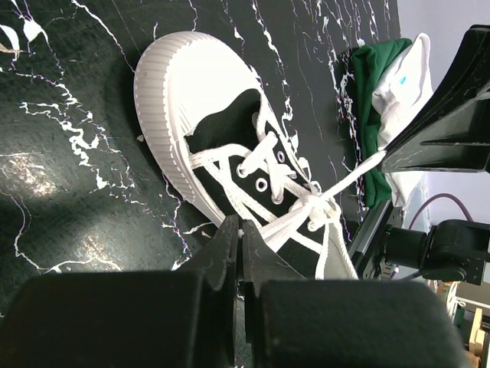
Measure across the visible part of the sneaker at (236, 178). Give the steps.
True span ≈ 8.2 cm
Opposite edges: (205, 214), (281, 130)
Apparent span = √((281 - 205)² + (214 - 130)²) = 113 px
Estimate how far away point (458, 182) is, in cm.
70.1
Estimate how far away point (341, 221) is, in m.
0.409
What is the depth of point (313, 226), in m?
0.196
